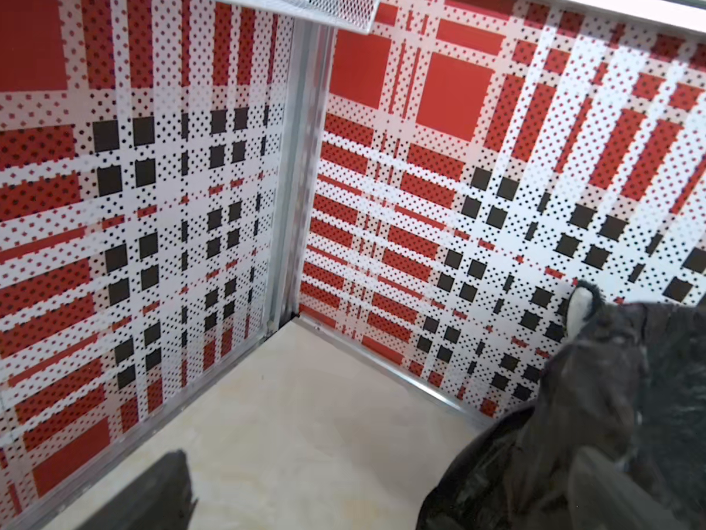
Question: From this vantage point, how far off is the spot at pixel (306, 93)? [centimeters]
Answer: 47.0

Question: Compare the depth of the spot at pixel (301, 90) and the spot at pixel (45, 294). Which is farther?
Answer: spot at pixel (301, 90)

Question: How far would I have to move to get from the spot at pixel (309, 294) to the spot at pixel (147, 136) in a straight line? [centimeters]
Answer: 33.3

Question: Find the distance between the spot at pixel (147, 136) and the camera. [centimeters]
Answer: 34.1

